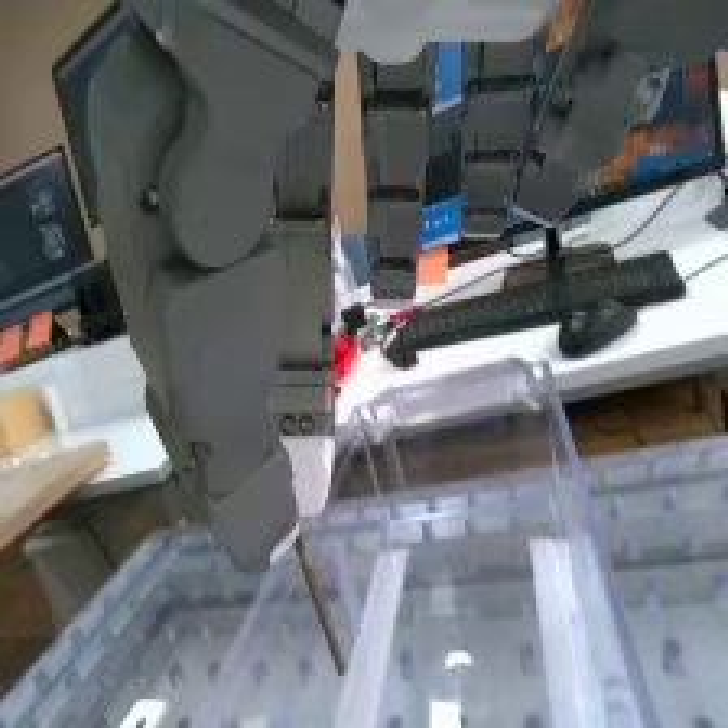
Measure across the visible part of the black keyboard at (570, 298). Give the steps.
True span ≈ 41.2 cm
Edges: (389, 344), (673, 273)
Apparent span = √((673 − 389)² + (344 − 273)²) = 293 px
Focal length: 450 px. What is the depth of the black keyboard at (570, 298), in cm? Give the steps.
Depth = focal length × true span / apparent span = 450 × 41.2 / 293 = 63.3 cm
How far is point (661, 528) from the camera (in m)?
0.203
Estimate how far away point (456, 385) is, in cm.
23.4
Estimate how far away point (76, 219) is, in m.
1.343
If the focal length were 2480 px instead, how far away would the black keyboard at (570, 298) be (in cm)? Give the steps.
Depth = focal length × true span / apparent span = 2480 × 41.2 / 293 = 348.7 cm
